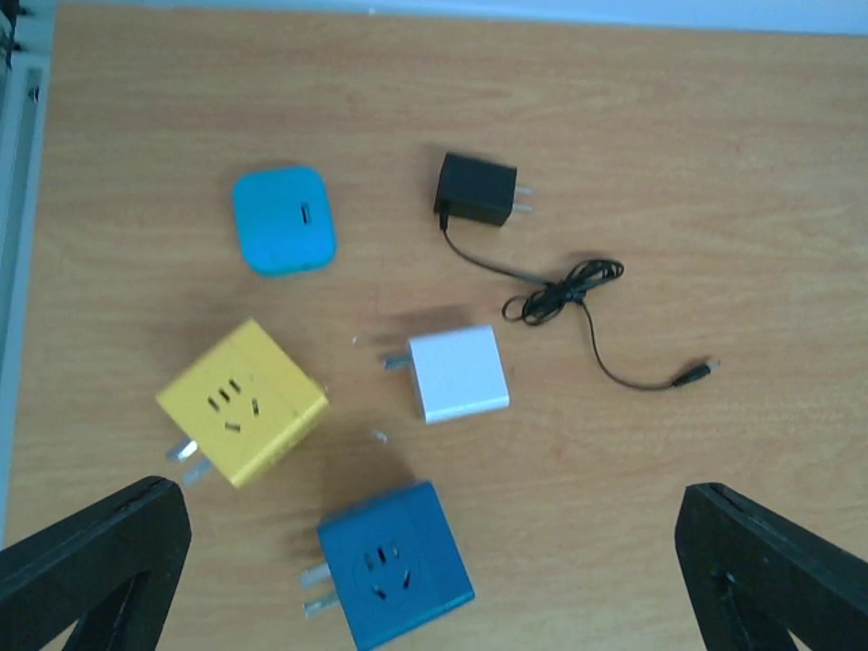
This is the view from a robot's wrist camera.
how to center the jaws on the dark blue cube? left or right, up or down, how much The offset is 1.8 centimetres to the left and 13.5 centimetres down.
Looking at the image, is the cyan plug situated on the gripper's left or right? Left, I think.
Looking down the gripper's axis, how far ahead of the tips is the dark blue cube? I'd say 9.9 centimetres.
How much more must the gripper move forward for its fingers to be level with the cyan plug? 24.6 centimetres more.
